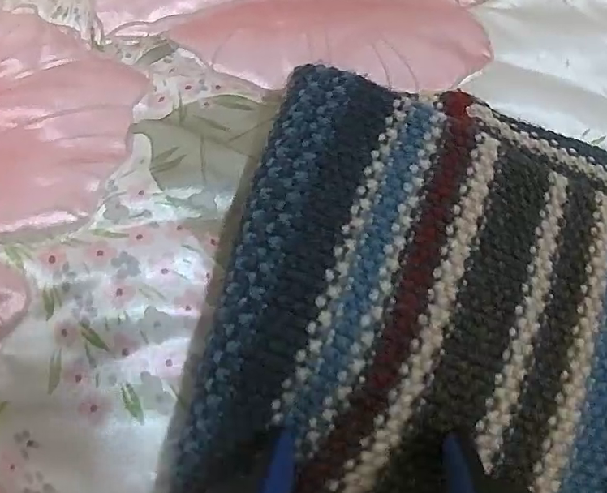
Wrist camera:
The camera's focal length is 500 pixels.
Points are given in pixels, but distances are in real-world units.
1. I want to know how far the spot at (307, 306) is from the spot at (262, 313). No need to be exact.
~1 centimeter
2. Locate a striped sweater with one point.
(528, 310)
